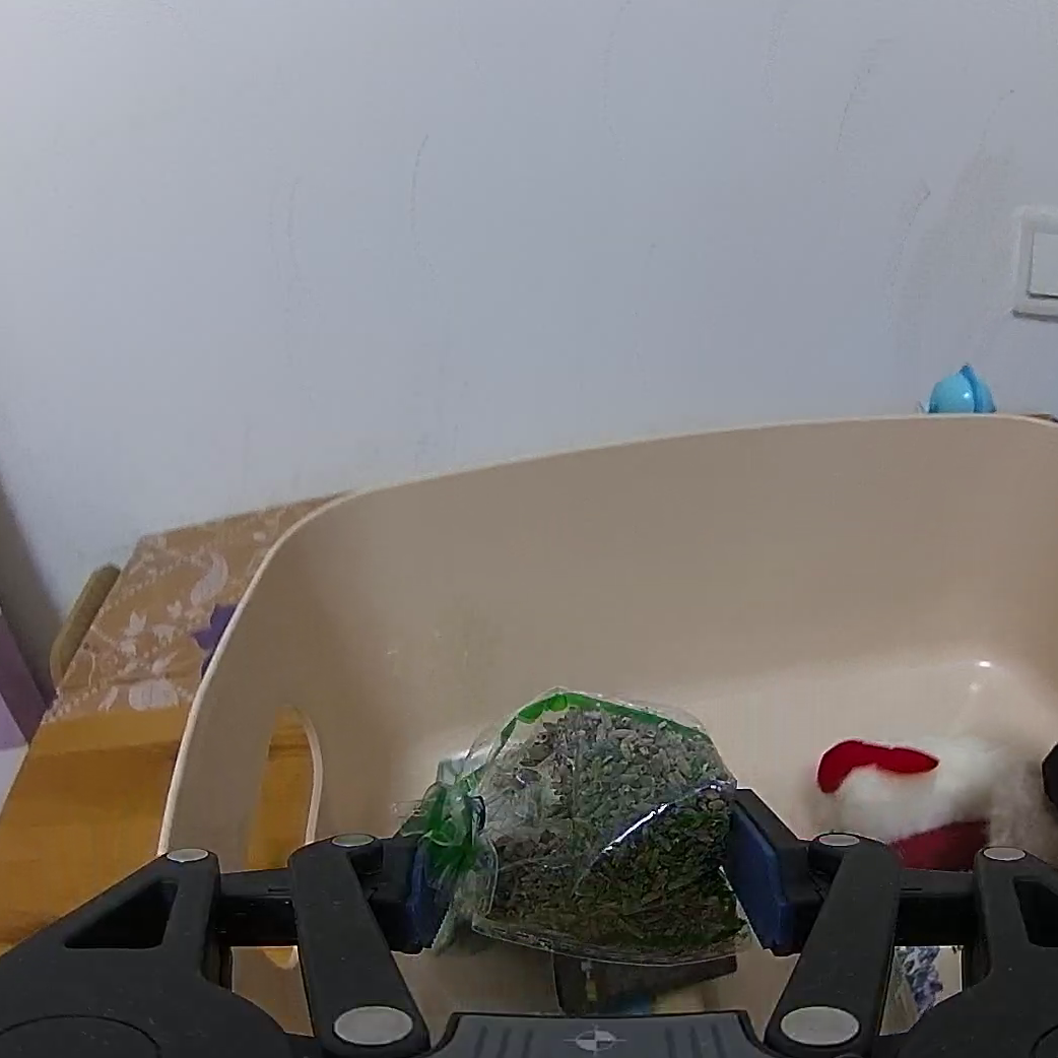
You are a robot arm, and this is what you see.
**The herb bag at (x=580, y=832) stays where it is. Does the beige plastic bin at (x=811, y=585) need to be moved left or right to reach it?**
left

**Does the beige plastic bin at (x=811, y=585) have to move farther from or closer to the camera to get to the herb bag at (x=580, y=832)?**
closer

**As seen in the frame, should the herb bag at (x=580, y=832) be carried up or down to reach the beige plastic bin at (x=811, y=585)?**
up

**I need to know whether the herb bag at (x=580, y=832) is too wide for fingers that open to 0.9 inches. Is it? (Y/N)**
Y

